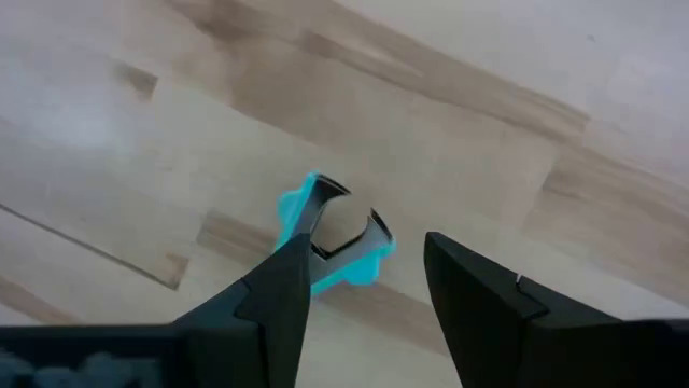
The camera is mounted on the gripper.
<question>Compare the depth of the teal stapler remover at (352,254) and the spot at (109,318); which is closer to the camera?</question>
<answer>That would be the teal stapler remover at (352,254).</answer>
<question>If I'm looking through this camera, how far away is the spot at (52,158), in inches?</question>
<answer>Roughly 6.5 in from the viewpoint.</answer>
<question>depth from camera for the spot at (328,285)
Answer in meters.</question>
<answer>Roughly 0.142 m.</answer>
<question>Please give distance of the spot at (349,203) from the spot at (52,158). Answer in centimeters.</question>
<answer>Just about 14.3 cm.</answer>
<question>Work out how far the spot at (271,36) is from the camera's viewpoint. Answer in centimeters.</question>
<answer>I'd estimate 15.3 cm.</answer>
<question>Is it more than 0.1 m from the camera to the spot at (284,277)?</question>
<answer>no</answer>
